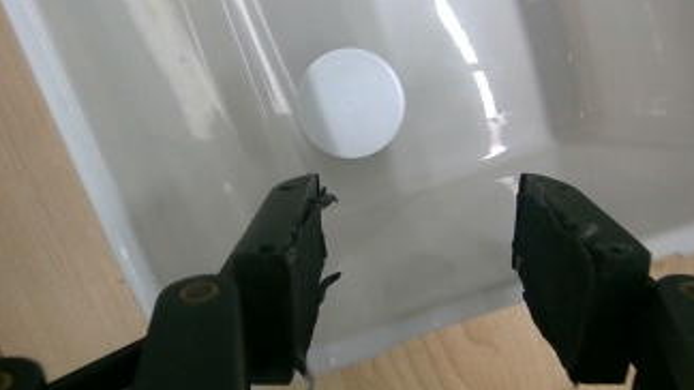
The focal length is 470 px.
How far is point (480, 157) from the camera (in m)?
0.230
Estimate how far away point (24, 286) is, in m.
0.242
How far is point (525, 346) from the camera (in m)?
0.249
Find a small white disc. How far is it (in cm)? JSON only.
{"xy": [352, 103], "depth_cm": 17.2}
